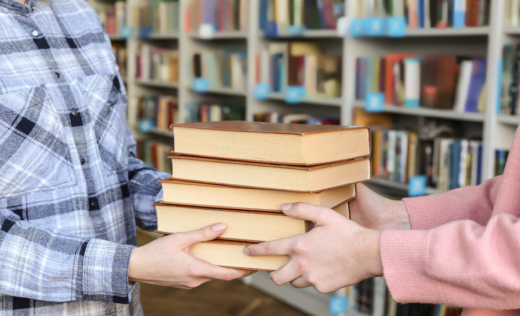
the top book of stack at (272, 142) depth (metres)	0.961
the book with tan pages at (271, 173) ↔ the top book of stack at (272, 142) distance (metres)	0.038
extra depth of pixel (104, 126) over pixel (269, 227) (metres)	0.190
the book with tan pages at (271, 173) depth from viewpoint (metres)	0.964
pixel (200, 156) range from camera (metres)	1.004
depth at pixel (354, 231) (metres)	0.966
